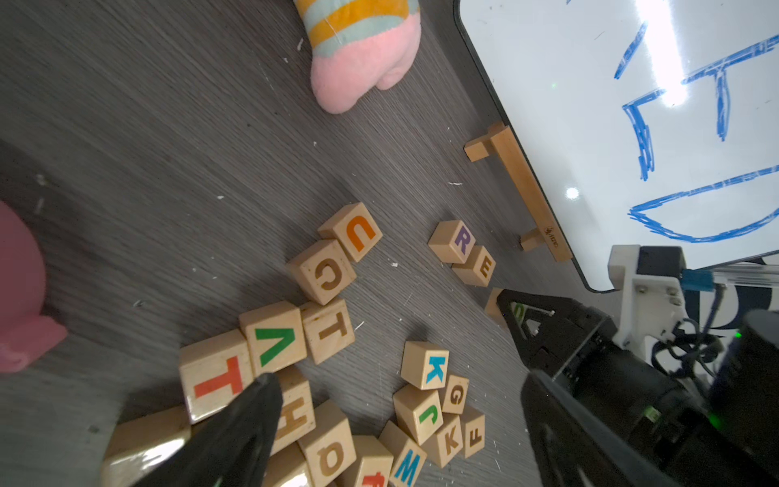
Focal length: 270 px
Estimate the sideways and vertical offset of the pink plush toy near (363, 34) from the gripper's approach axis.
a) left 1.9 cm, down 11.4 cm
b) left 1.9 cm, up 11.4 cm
b
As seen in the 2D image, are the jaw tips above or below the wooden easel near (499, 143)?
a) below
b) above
a
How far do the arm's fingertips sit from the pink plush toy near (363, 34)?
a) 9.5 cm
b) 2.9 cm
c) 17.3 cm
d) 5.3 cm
c
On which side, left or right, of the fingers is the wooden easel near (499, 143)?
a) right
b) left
a
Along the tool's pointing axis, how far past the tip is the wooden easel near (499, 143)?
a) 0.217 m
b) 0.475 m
a
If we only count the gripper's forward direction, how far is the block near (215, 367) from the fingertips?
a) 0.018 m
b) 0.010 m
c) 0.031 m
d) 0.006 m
c
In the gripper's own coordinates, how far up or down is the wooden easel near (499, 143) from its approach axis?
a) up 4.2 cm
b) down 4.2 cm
a
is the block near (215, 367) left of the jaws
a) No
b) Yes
b
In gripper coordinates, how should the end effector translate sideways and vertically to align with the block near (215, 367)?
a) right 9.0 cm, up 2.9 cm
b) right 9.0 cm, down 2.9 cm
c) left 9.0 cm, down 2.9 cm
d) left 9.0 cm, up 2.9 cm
c
